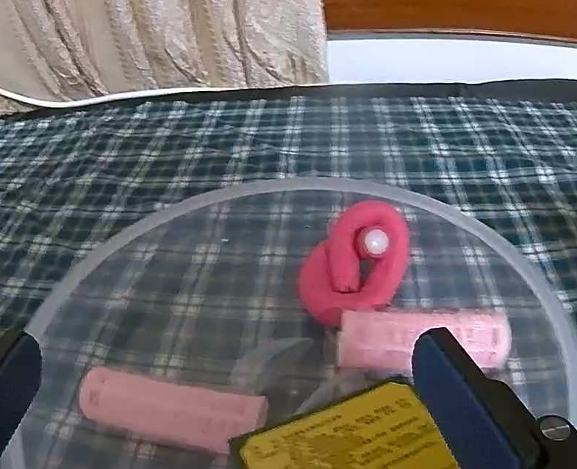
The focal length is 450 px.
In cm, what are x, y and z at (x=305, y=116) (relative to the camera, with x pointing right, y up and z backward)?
(1.6, 10.3, -38.8)

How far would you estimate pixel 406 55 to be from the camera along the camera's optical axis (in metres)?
0.429

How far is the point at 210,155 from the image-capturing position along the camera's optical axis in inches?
13.52

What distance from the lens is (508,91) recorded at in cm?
40.9

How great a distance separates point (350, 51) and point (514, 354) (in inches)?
13.71

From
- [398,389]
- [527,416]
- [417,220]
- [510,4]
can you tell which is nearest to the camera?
[527,416]

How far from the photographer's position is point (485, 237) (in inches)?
7.94

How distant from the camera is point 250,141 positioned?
354mm

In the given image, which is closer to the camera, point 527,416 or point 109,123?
point 527,416

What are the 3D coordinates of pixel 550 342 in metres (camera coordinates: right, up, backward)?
(0.105, -0.044, -0.156)

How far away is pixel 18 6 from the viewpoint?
0.341 m

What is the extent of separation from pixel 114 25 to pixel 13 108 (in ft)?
0.618

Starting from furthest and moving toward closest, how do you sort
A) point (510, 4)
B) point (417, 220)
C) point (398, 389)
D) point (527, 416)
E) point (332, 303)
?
point (510, 4), point (417, 220), point (332, 303), point (398, 389), point (527, 416)

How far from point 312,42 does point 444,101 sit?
14.0cm

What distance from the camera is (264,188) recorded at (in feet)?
0.797

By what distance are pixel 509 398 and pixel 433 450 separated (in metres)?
0.052

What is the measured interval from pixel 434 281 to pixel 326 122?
196mm

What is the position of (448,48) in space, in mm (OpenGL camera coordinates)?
(169, 185, -418)

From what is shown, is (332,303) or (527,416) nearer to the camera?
(527,416)

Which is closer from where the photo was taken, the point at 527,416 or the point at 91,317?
the point at 527,416

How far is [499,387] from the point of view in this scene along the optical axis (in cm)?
8.7

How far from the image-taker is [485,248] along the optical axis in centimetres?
20.0

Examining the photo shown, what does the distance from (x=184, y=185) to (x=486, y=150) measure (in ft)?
0.759
